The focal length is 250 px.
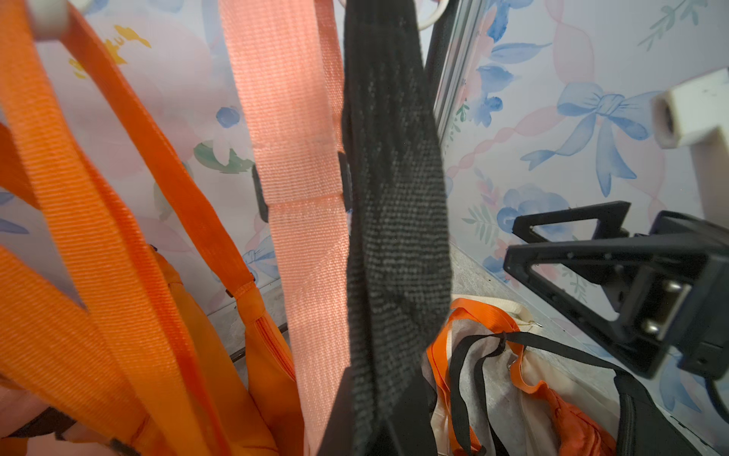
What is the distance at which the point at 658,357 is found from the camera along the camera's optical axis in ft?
0.402

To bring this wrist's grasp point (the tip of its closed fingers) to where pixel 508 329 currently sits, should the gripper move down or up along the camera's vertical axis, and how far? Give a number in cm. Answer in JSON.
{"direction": "down", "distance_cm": 11.8}

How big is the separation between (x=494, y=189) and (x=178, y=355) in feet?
2.157

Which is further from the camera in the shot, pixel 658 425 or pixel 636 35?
pixel 636 35

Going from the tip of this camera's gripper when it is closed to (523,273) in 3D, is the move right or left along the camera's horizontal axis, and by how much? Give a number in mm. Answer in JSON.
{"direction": "right", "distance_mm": 101}

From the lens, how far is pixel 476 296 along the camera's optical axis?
1.815 feet

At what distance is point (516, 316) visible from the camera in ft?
1.826

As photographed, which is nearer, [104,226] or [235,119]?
[104,226]

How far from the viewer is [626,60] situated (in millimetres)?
377

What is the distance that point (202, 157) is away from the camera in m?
0.363

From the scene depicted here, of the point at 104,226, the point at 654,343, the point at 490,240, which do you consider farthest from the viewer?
the point at 490,240

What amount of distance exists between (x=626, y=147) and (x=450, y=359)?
0.441 meters

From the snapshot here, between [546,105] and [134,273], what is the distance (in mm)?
620

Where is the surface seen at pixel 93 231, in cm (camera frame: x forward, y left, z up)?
(8.9, 9.3, 0.0)

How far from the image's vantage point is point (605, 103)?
410 mm

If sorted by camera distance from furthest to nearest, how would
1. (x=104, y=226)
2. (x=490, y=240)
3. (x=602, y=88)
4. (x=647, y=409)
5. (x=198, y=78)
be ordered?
(x=490, y=240)
(x=602, y=88)
(x=647, y=409)
(x=198, y=78)
(x=104, y=226)

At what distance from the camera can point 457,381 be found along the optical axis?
44.2 cm

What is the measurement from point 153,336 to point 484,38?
669mm

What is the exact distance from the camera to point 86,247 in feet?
0.293

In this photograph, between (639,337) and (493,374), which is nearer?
(639,337)

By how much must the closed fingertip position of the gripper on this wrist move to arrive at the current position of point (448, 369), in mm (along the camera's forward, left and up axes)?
(363, -161, -180)

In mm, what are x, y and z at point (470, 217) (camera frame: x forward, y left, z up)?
(694, -302, 37)

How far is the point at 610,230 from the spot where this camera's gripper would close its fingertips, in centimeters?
23.9

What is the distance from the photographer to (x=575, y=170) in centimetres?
47.3

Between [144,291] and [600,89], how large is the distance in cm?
61.2

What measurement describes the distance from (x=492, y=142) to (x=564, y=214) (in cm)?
41.6

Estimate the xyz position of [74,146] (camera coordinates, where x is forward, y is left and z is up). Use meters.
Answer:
(0.085, 0.095, 0.027)
